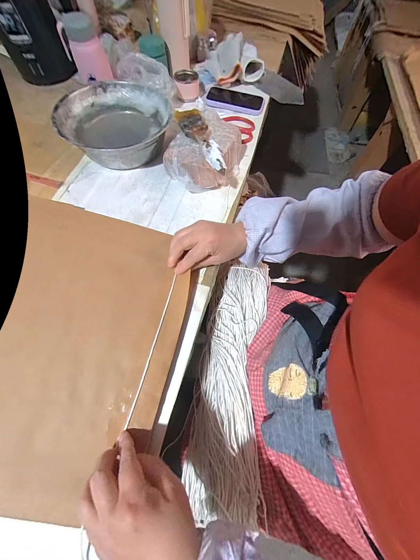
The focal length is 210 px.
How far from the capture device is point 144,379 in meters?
0.274

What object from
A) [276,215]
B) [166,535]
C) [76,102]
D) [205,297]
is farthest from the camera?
[76,102]

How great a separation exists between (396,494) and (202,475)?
10.56 inches

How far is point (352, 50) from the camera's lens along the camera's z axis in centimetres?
174.6

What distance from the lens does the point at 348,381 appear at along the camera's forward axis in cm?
18.7

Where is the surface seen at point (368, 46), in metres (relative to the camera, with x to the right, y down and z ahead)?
(0.942, -1.393, 1.264)

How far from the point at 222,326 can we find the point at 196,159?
322 mm

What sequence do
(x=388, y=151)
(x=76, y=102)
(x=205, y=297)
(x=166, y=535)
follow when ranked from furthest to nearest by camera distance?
(x=388, y=151), (x=76, y=102), (x=205, y=297), (x=166, y=535)

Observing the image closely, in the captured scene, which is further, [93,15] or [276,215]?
[93,15]

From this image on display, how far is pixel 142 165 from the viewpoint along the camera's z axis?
1.522 ft

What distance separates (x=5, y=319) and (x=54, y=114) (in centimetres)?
40.9

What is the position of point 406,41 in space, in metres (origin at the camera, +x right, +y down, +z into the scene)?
(1.108, -1.347, 1.199)

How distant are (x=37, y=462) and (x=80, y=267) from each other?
0.773 ft

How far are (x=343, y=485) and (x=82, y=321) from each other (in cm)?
34.7

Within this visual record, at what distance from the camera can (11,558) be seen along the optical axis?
0.223 meters

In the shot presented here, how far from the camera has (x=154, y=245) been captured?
0.362 metres

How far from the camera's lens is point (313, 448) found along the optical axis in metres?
0.231

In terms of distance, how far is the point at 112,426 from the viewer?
0.835 ft

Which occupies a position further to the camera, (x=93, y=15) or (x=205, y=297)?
(x=93, y=15)

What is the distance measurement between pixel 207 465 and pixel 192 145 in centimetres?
54.3

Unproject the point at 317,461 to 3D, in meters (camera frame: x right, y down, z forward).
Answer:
(0.115, 0.194, 0.227)

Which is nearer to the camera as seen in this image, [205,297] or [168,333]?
[168,333]

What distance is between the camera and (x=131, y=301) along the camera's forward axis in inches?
12.43
